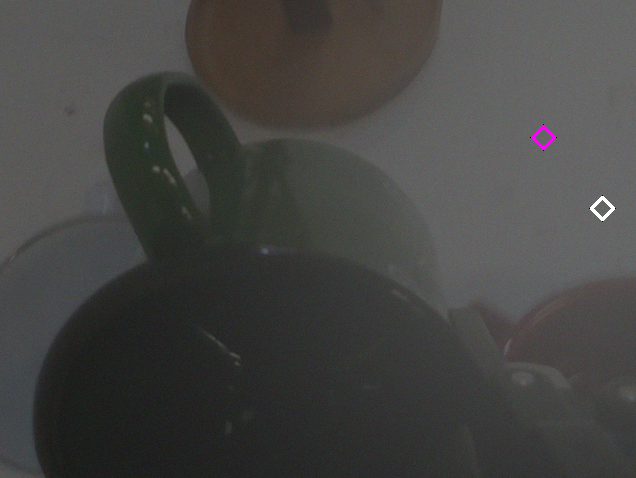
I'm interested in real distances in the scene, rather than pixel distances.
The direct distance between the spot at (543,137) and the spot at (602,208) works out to 4.7 cm.
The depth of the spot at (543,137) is 41.0 cm.
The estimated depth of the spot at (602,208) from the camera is 38.7 cm.
